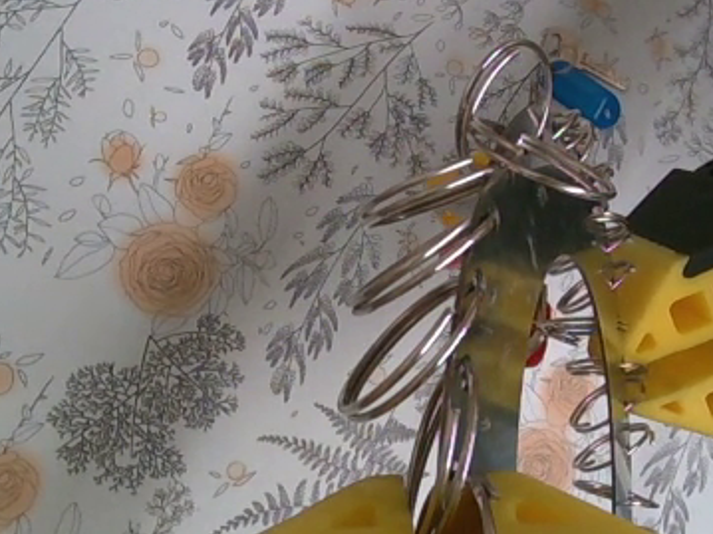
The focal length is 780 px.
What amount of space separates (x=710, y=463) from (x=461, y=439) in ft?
1.16

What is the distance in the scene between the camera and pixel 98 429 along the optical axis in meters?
0.33

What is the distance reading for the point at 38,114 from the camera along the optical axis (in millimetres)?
347

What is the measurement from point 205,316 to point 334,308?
0.06 metres

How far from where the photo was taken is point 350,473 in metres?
0.35

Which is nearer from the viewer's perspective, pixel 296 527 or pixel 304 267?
pixel 296 527

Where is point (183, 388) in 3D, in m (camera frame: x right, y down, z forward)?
(-0.073, 0.051, 0.342)

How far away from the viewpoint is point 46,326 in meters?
0.34

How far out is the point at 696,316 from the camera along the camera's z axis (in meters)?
0.20

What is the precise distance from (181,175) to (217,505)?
14.4 centimetres

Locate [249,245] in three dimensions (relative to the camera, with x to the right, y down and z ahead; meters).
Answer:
(-0.048, -0.010, 0.357)

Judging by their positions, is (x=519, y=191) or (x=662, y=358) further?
(x=662, y=358)

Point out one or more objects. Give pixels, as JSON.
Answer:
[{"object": "blue tag", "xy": [590, 98]}]

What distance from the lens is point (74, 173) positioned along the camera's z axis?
346 millimetres

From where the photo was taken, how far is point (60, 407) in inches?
13.03

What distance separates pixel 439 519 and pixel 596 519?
17 millimetres

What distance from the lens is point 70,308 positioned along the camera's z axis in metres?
0.34

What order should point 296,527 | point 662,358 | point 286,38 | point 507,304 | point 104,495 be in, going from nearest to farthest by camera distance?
point 296,527
point 507,304
point 662,358
point 104,495
point 286,38
